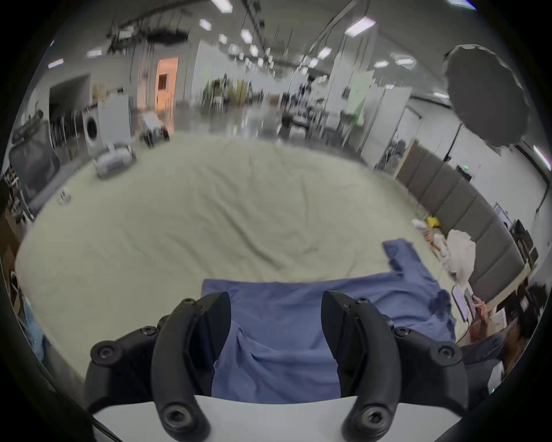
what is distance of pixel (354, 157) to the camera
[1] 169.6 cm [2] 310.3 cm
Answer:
[2]
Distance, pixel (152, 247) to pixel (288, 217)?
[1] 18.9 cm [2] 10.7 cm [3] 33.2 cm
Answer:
[3]
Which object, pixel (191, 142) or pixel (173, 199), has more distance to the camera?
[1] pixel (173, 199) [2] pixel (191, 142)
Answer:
[2]
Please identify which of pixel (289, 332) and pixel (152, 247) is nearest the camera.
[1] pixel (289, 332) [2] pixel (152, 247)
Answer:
[1]
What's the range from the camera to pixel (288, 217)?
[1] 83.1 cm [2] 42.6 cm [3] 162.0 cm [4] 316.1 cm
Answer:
[2]
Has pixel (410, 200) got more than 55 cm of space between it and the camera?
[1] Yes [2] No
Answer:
[1]
